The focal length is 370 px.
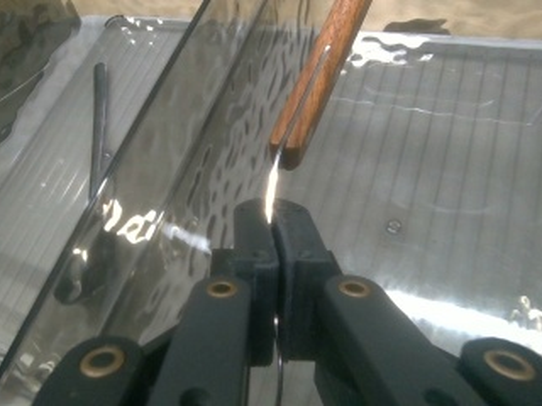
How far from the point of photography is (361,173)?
0.668 feet

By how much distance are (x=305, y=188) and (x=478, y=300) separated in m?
0.094

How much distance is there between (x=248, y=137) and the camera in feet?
0.583

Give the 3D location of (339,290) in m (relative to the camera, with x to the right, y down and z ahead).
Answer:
(0.013, 0.017, 0.071)

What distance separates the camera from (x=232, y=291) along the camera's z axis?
7.0 centimetres

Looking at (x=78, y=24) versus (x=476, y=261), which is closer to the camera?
(x=476, y=261)

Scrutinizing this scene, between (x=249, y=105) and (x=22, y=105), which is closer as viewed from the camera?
(x=249, y=105)

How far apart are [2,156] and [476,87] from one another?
31.2 centimetres

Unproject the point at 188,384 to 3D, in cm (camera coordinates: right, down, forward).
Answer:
(-1.1, 2.4, 4.8)

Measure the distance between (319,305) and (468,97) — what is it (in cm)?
18.9

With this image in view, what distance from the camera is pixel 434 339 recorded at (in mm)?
165

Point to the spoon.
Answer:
[95, 170]

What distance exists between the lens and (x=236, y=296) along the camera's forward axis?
68 mm

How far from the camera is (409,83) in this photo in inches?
8.82

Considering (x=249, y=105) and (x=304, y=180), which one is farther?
(x=304, y=180)

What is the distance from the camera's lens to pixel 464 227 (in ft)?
0.602

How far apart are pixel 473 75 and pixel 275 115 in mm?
116

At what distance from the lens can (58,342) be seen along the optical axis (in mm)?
128

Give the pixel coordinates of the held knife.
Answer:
[320,71]
